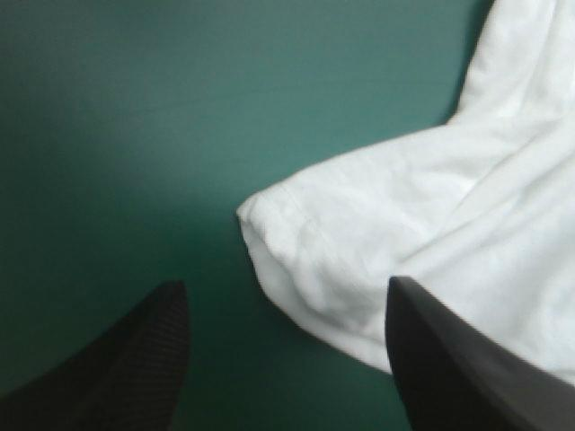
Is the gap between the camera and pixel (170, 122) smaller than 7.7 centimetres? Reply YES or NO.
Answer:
NO
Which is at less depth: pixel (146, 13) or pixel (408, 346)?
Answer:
Pixel (408, 346)
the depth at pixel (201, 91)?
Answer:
17.8 centimetres
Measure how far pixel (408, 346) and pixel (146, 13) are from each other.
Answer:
15.5 centimetres
